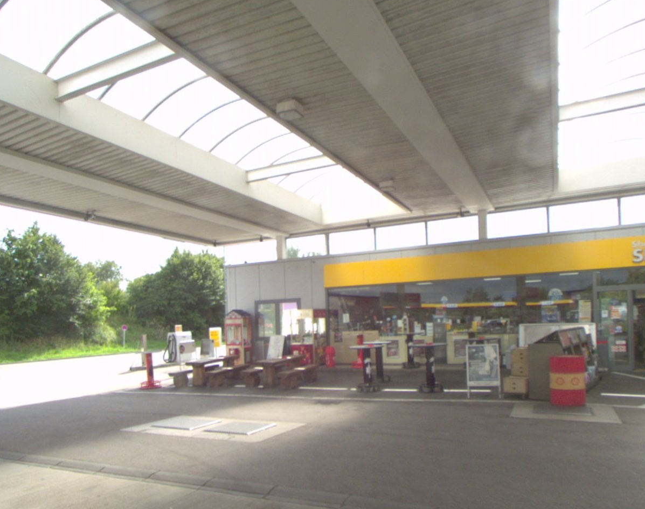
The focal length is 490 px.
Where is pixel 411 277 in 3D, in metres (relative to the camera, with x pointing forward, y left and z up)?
(16.10, -2.82, -0.82)

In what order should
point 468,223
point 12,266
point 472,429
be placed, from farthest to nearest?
point 12,266 → point 468,223 → point 472,429

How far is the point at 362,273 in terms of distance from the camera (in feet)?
55.3

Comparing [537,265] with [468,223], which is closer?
[537,265]

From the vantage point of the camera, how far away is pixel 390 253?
652 inches

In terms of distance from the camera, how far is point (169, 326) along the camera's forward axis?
40.5 m

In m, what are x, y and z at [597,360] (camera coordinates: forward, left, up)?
(11.72, -6.49, -2.54)

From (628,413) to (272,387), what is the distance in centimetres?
804

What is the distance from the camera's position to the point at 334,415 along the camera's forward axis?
30.4 feet

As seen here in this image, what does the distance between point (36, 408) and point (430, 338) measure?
1163 cm

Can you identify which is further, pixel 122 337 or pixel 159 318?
pixel 159 318

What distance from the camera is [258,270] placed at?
736 inches

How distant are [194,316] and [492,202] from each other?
31.8 meters

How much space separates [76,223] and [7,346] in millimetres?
19317

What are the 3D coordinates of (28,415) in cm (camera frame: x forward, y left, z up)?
(1043, 673, -364)

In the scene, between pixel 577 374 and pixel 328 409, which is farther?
pixel 328 409

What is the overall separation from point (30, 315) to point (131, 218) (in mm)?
19451

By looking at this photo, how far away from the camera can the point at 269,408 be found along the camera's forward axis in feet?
34.6

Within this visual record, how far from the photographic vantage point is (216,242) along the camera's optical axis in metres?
19.6

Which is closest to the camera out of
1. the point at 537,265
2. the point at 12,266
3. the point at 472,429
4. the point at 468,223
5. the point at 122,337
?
the point at 472,429

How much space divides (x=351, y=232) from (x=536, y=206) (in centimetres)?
589

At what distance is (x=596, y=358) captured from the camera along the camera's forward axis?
11926 millimetres

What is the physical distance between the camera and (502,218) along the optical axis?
50.9 ft
